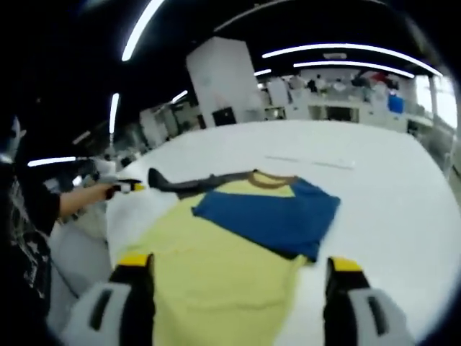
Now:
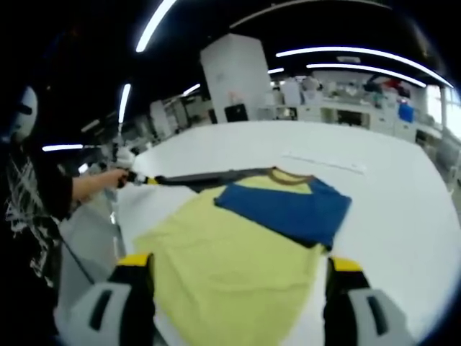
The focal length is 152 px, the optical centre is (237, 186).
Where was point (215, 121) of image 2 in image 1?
[203, 126]
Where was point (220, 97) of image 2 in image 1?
[207, 102]
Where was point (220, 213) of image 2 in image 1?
[197, 222]
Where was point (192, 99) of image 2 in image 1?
[181, 106]
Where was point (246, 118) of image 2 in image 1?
[234, 121]
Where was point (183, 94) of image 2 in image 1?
[172, 102]
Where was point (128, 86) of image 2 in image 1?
[116, 95]
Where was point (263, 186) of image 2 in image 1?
[242, 191]
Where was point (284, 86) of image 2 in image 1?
[272, 86]
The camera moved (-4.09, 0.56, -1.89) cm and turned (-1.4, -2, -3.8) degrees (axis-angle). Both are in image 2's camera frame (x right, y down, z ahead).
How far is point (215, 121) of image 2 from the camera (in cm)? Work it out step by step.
Same point in image 1: (203, 126)
Lens distortion: too large to triangulate
Depth ≈ 331.8 cm
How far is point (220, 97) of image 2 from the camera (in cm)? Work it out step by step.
Same point in image 1: (207, 102)
Lens distortion: too large to triangulate
Depth ≈ 280.1 cm
